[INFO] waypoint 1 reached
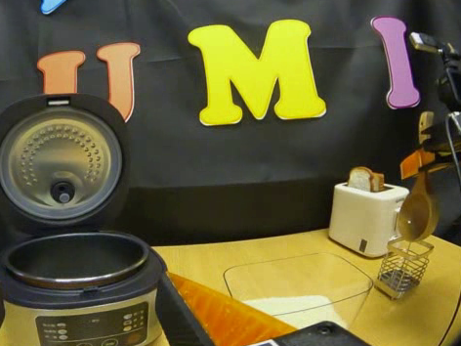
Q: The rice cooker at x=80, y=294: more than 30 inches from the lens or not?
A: No
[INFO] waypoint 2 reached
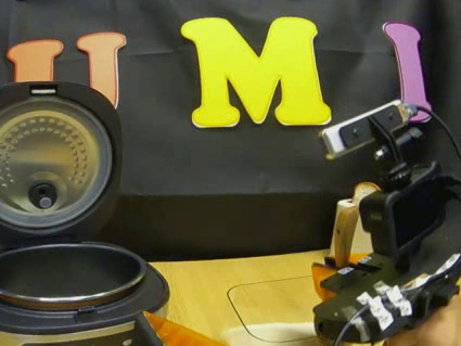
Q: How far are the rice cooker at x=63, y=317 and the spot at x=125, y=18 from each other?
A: I get 30.0 inches.
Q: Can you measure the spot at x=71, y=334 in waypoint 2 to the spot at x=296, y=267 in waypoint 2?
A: I'd say 23.3 inches.
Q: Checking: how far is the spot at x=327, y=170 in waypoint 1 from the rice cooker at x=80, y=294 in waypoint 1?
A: Roughly 26.5 inches in a straight line.
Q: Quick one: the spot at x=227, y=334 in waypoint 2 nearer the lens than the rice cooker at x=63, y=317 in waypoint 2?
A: No
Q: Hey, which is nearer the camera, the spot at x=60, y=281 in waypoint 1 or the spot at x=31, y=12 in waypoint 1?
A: That would be the spot at x=60, y=281 in waypoint 1.
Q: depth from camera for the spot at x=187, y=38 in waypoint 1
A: The camera is 28.7 inches from the spot at x=187, y=38 in waypoint 1.
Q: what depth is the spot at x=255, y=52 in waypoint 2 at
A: 29.7 inches, roughly.
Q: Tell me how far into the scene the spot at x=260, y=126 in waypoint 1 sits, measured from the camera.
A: Depth: 30.1 inches.
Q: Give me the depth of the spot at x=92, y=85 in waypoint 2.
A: Looks like 28.7 inches.
